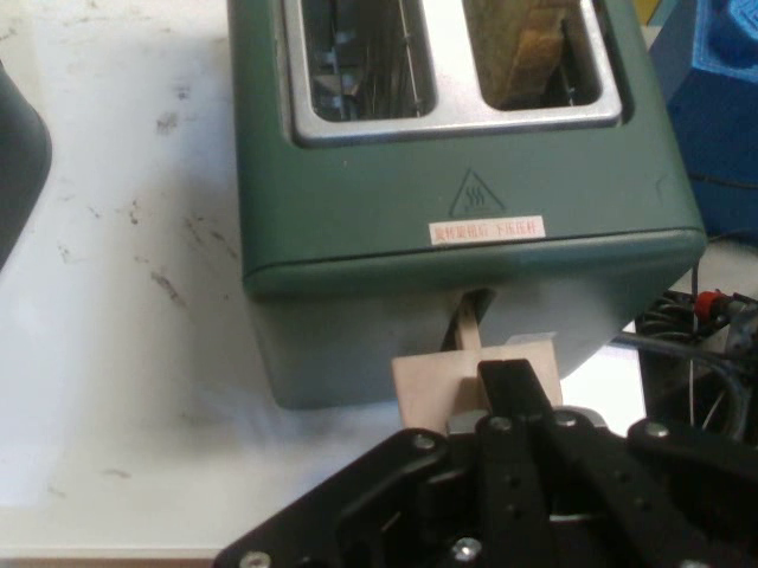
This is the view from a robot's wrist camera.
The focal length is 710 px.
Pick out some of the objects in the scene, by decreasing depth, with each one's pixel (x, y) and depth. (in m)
blue plastic object: [705, 56], 0.736 m
green toaster: [400, 162], 0.192 m

